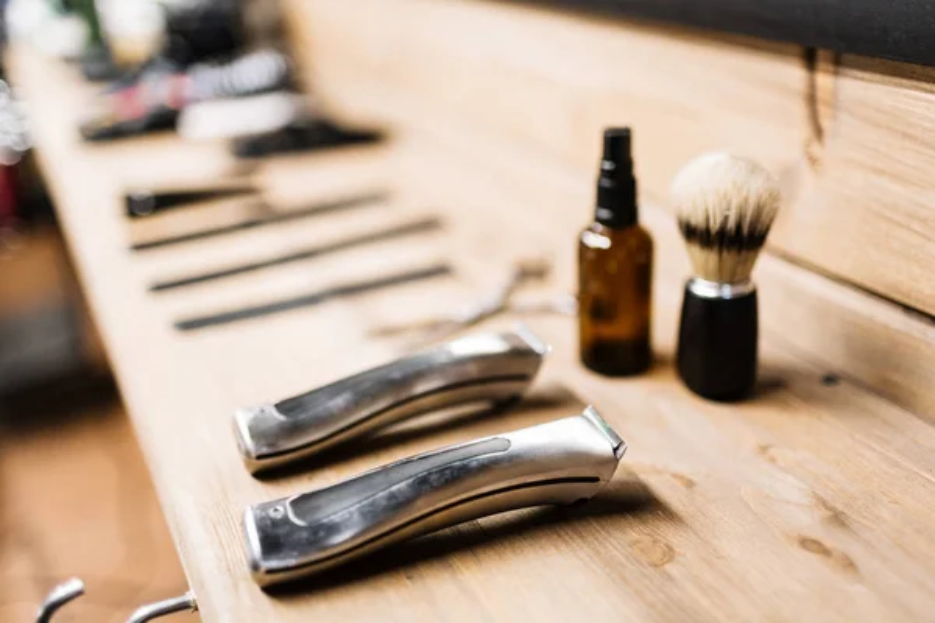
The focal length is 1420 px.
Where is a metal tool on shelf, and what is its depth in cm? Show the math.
Position in the image: (430, 494)
Opposite edges: (246, 547), (620, 438)
Span in pixels = √((620 − 246)² + (547 − 438)²) = 390 px
Actual span ≈ 16.1 cm
Depth = focal length × actual span ÷ span in pixels = 1420 × 16.1 ÷ 390 = 58.6 cm
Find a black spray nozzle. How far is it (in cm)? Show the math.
Position in the image: (616, 179)
Opposite edges: (616, 226), (617, 128)
Span in pixels = √((617 − 616)² + (226 − 128)²) = 98 px
Actual span ≈ 4.7 cm
Depth = focal length × actual span ÷ span in pixels = 1420 × 4.7 ÷ 98 = 68.1 cm
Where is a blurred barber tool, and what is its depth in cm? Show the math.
Position in the image: (390, 397)
Opposite edges: (237, 444), (546, 348)
Span in pixels = √((546 − 237)² + (444 − 348)²) = 324 px
Actual span ≈ 15.2 cm
Depth = focal length × actual span ÷ span in pixels = 1420 × 15.2 ÷ 324 = 66.6 cm
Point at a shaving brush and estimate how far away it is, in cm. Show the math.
Position in the image: (722, 271)
Opposite edges: (716, 399), (728, 156)
Span in pixels = √((728 − 716)² + (399 − 156)²) = 243 px
Actual span ≈ 11.3 cm
Depth = focal length × actual span ÷ span in pixels = 1420 × 11.3 ÷ 243 = 66.0 cm
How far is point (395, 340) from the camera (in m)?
0.785
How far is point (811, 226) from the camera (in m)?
0.743
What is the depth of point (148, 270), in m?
0.918
